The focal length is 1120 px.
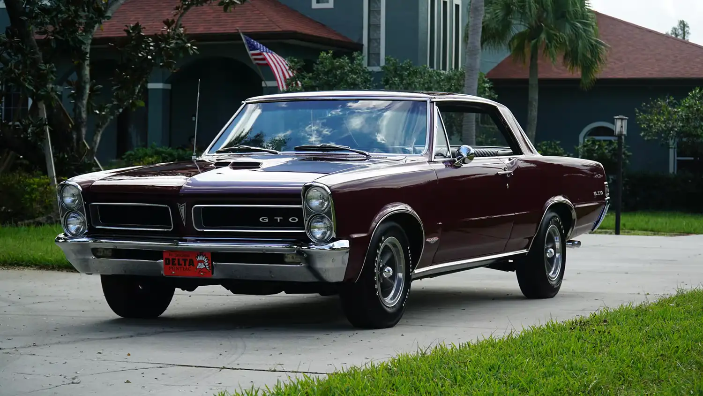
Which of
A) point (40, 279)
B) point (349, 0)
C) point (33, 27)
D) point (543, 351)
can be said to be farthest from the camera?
point (349, 0)

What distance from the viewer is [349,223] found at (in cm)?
754

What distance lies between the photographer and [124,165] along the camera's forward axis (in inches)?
1010

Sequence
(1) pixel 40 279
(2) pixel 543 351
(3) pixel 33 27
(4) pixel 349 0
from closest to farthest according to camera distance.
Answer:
(2) pixel 543 351 → (1) pixel 40 279 → (3) pixel 33 27 → (4) pixel 349 0

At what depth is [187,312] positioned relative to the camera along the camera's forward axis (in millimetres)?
9375

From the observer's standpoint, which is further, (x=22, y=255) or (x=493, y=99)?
(x=493, y=99)

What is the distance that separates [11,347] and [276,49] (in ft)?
71.9

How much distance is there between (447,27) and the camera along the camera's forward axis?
32.4 metres

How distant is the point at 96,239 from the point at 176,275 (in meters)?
0.73

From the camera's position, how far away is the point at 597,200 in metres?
11.4

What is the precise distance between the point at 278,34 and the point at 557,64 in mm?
11409

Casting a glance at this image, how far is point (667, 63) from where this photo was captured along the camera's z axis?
33969mm

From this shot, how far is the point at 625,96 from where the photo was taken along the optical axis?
112 ft

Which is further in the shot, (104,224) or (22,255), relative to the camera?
(22,255)

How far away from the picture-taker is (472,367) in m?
6.04

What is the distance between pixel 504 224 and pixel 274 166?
7.97 ft

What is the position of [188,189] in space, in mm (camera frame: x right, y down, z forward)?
(-1111, -59, 7645)

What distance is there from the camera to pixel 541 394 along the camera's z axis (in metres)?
5.48

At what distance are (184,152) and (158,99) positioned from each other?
3.74 metres

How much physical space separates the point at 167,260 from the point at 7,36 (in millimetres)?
10832

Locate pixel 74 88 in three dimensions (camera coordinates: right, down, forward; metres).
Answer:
(-4.45, -1.76, 18.00)

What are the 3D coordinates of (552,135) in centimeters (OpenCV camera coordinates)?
(631, -196, 3512)
